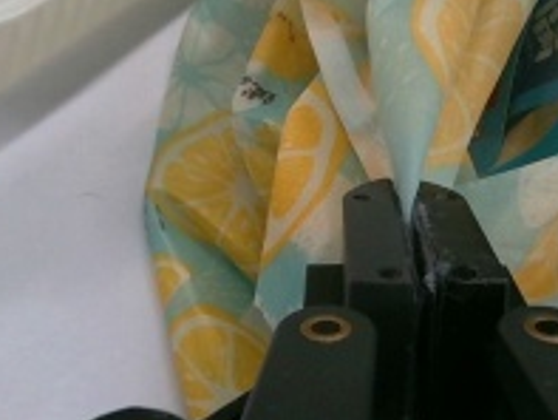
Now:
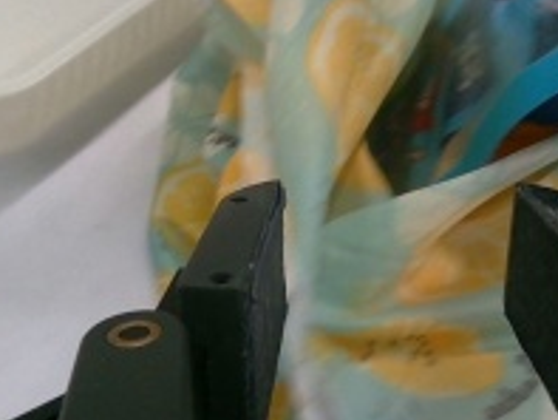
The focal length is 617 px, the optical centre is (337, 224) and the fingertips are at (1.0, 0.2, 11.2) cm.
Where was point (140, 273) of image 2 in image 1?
[134, 254]
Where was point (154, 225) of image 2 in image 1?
[151, 199]
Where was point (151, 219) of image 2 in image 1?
[147, 192]
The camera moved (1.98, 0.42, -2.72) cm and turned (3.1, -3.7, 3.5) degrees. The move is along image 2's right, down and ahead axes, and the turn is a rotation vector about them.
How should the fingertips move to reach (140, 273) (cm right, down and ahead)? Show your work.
Same point in image 1: (134, 254)
Lens distortion: small
Without the rotation = (134, 254) rotated by (-3.1, 3.7, -3.5) degrees = (180, 298)
Disparity in x = 180 - 140 = 40 px
Pixels from centre = 180 - 337 = -157 px
Depth = (focal length · move right - pixels from centre · move ahead) / disparity = (617 · 1.98 - (-157) · (-2.72)) / 40 = (1221.66 - 427.04) / 40 = 794.62 / 40 = 19.9 cm
Right of the camera = (x - centre x) · depth / focal length = (140 - 337) · 19.9 / 617 = -6.4 cm
Down from the camera = (y - centre y) · depth / focal length = (273 - 224) · 19.9 / 617 = 1.6 cm
From the fingertips = (right, down, depth) - fingertips = (-6.4, 1.6, 19.9) - (1.0, 0.2, 11.2) = (-7.4, 1.4, 8.7) cm
Between the fingers? no
